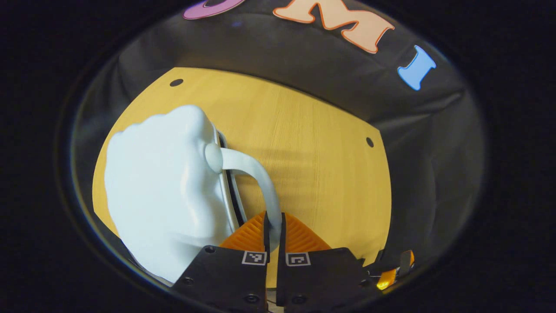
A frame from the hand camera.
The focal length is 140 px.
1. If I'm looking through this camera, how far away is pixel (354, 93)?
437 mm
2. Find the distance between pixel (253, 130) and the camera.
365 mm
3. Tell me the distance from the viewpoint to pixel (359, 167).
442 mm
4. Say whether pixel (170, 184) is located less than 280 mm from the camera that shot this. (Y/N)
Y
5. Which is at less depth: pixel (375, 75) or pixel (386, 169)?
pixel (375, 75)
